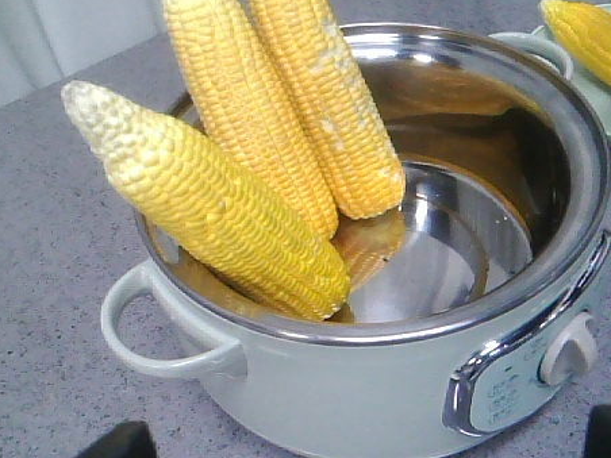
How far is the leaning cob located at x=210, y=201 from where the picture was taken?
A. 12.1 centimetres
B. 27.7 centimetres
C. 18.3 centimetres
B. 27.7 centimetres
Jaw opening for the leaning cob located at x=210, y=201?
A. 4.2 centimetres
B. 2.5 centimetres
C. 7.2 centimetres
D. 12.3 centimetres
A. 4.2 centimetres
